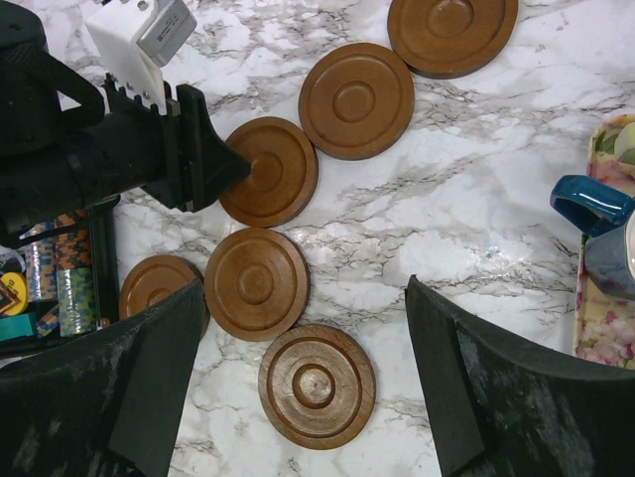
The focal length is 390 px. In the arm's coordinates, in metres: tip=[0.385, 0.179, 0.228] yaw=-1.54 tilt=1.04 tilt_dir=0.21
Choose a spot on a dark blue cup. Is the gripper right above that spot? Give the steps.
Dark blue cup: at (596, 208)
Spot straight below the gripper: (384, 293)
Gap right in the image ≈ 0.136 m
Gap up in the image ≈ 0.045 m
Image right, in the arm's axes = (cos(yaw), sin(yaw)) = (cos(-1.54), sin(-1.54)) = (0.031, -1.000)
Image up, in the arm's axes = (-sin(yaw), cos(yaw)) = (1.000, 0.031)
Move = gap right × image right + gap up × image up = 0.136 × (0.031, -1.000) + 0.045 × (1.000, 0.031) = (0.049, -0.135) m
Target = tip + move = (0.385, 0.179) + (0.049, -0.135) = (0.434, 0.044) m
Distance to move = √(0.049² + (-0.135)²) = 0.144 m
Lined up (within 0.02 m)? 0.144 ≥ 0.02, so no
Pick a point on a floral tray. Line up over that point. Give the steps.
Floral tray: at (605, 318)
Spot straight below the gripper: (384, 293)
Gap right in the image ≈ 0.167 m
Gap up in the image ≈ -0.022 m
Image right, in the arm's axes = (cos(yaw), sin(yaw)) = (cos(-1.54), sin(-1.54)) = (0.031, -1.000)
Image up, in the arm's axes = (-sin(yaw), cos(yaw)) = (1.000, 0.031)
Move = gap right × image right + gap up × image up = 0.167 × (0.031, -1.000) + (-0.022) × (1.000, 0.031) = (-0.017, -0.168) m
Target = tip + move = (0.385, 0.179) + (-0.017, -0.168) = (0.368, 0.011) m
Distance to move = √((-0.017)² + (-0.168)²) = 0.169 m
Lined up before moving (within 0.02 m)? 0.169 ≥ 0.02, so no
